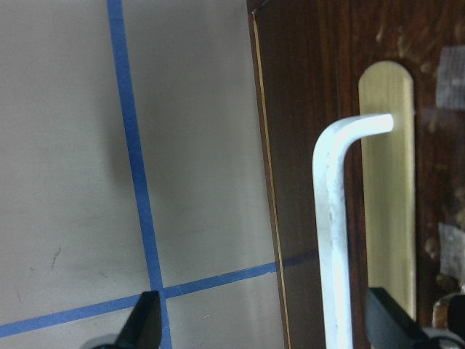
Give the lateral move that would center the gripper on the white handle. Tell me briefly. Just about 0.03 m to the right.
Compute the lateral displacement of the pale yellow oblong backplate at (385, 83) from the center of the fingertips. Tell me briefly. Probably 0.05 m to the right.
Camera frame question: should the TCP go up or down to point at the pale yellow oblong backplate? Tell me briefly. Up, toward the pale yellow oblong backplate.
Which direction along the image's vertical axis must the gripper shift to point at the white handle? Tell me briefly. Camera frame says up.
